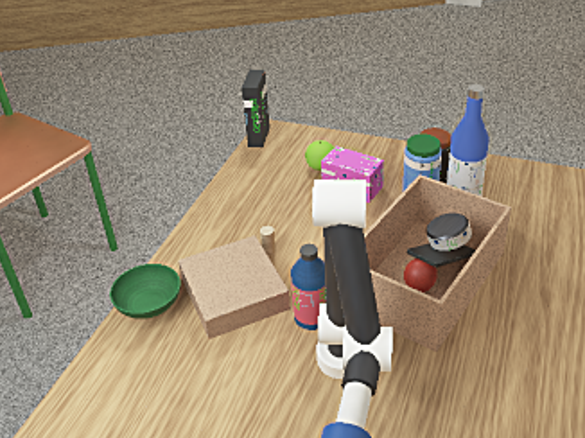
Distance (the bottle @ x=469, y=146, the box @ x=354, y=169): 0.27 m
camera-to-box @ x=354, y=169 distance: 1.49 m
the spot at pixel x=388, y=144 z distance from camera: 1.70 m
